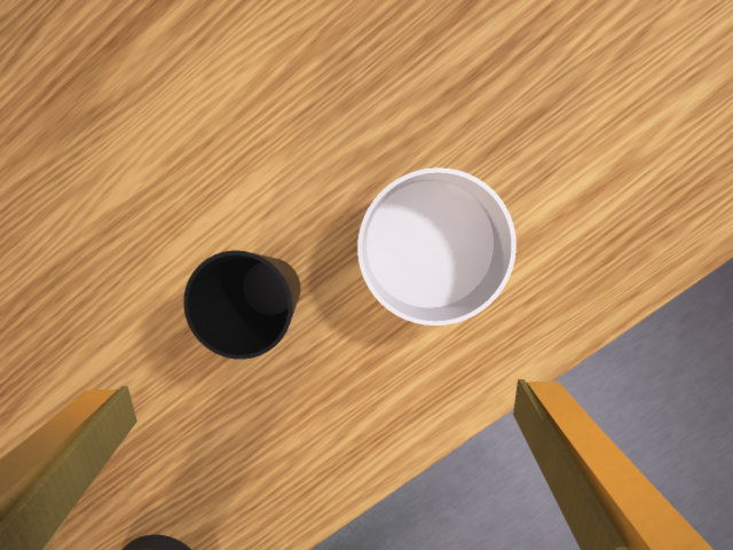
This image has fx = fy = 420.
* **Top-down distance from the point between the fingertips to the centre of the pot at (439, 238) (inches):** 2 inches
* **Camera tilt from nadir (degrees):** 7°
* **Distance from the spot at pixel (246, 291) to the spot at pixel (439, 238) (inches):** 7 inches
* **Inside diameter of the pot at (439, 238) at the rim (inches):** 4 inches
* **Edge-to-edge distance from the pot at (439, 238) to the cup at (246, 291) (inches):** 2 inches
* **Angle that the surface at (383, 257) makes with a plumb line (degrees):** 90°
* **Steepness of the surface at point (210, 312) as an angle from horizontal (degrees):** 82°
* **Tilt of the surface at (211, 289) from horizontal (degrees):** 82°
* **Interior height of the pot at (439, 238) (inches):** 2 inches
